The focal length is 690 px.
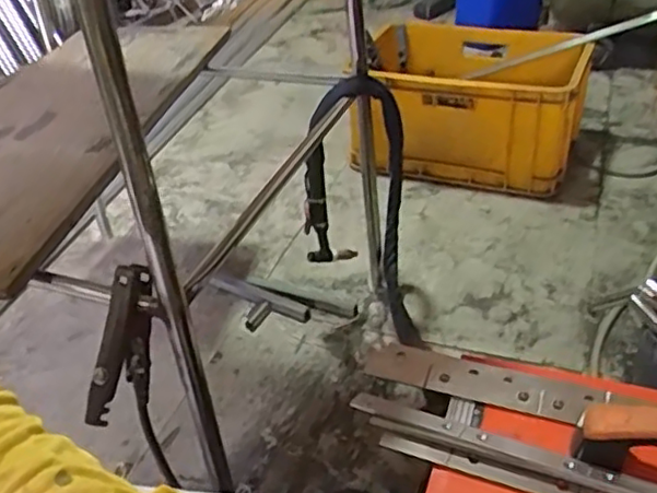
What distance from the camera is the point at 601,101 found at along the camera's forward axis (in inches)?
81.88

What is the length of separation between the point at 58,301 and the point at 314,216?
1.967ft

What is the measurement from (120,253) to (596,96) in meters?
1.466

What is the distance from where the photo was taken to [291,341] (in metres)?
1.243

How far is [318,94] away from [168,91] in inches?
41.25

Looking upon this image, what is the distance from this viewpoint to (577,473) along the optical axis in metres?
0.532

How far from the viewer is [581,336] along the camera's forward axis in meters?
1.215

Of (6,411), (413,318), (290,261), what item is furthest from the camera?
(290,261)

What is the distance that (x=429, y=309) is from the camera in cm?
130.3

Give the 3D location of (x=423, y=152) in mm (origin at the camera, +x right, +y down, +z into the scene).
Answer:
(232, -229, 1673)

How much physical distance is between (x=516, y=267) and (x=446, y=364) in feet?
2.608

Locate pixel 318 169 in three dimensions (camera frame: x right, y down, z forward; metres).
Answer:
(-0.016, -0.124, 1.114)

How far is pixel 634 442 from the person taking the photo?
53.7 centimetres

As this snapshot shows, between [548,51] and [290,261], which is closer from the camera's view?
[290,261]

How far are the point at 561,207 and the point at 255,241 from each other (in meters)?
0.696

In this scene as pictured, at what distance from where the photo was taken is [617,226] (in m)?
1.463

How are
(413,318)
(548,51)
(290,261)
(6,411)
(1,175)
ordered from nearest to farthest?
1. (6,411)
2. (1,175)
3. (413,318)
4. (290,261)
5. (548,51)

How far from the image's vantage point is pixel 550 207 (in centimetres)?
154.8

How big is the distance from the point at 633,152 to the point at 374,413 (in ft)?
4.550

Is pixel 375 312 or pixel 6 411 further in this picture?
pixel 375 312

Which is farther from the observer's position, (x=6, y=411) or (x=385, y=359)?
(x=385, y=359)

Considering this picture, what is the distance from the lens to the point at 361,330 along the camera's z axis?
1255 millimetres

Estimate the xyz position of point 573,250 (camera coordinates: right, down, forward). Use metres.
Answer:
(0.509, 0.009, 1.428)
